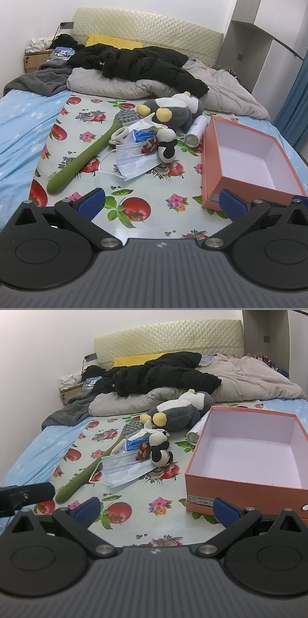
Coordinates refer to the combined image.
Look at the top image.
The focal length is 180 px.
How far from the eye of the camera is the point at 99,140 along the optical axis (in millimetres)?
531

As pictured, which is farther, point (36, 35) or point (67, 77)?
point (36, 35)

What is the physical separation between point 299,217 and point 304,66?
110.15 inches

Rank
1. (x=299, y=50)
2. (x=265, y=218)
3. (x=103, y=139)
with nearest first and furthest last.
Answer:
(x=265, y=218) < (x=103, y=139) < (x=299, y=50)

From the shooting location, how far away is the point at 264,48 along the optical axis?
5.099 feet

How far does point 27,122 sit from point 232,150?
0.821 metres

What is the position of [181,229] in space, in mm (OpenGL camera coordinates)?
(62, -175, -380)

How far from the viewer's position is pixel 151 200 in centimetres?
43.5

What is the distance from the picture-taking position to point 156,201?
43.3cm

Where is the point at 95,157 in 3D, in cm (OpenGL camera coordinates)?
(-17.5, -0.9, -51.0)

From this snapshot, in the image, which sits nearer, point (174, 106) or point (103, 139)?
point (103, 139)

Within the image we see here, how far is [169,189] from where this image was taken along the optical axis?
47.4cm

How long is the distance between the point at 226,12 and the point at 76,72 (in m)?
2.052

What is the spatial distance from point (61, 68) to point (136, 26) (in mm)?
1191

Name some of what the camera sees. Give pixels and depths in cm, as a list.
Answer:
- red pouch (150, 146): 52.4 cm
- cow plush (168, 147): 50.9 cm

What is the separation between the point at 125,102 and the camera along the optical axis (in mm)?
812

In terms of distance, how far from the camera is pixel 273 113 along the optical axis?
2.133 metres

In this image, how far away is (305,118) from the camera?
66.76 inches
